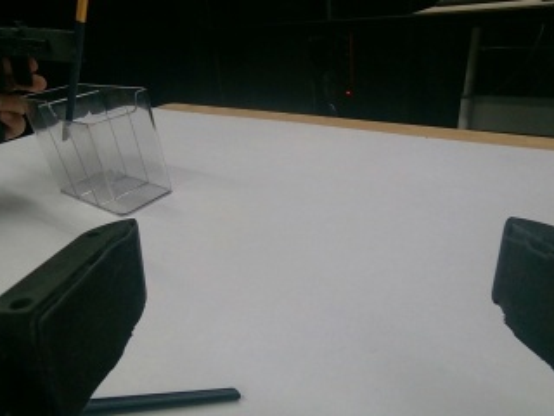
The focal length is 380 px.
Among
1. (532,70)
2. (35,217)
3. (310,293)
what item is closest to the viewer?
(310,293)

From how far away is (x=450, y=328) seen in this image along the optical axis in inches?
7.69

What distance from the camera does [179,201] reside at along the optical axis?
359 millimetres

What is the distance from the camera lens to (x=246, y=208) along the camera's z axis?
1.098 ft

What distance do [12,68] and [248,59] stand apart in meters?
1.411

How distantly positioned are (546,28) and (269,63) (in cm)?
122.3

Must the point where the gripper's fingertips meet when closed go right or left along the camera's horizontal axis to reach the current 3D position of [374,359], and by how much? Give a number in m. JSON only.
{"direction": "right", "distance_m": 0.038}

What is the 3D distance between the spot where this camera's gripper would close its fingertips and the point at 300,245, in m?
0.166

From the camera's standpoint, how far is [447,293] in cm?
21.8

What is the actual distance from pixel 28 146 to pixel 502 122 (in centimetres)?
174.8

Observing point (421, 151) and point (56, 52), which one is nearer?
point (56, 52)

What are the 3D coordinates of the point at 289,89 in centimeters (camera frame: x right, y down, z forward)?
(6.1, -54.2, 171.8)

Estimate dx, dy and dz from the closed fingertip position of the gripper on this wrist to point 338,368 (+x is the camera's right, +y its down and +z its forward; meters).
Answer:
(0.019, 0.071, 0.070)

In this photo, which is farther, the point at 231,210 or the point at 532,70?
the point at 532,70

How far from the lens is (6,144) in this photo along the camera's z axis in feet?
1.933

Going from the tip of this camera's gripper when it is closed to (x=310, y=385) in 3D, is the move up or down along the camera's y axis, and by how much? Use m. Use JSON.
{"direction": "down", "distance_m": 0.077}

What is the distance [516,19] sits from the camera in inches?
39.14

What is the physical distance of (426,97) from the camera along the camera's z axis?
175.9 centimetres

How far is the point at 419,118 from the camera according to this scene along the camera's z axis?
179.7cm

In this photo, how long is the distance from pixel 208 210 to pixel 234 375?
0.177 metres

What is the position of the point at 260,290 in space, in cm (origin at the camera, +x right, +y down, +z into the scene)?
(-1.0, 5.2, 23.8)

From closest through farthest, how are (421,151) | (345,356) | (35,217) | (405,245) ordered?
(345,356), (405,245), (35,217), (421,151)

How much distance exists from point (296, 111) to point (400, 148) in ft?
4.589

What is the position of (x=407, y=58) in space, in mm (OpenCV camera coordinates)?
(580, -664, 1650)

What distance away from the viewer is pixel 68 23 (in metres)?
1.153

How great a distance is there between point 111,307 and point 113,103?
0.346m

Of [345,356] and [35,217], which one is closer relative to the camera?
[345,356]
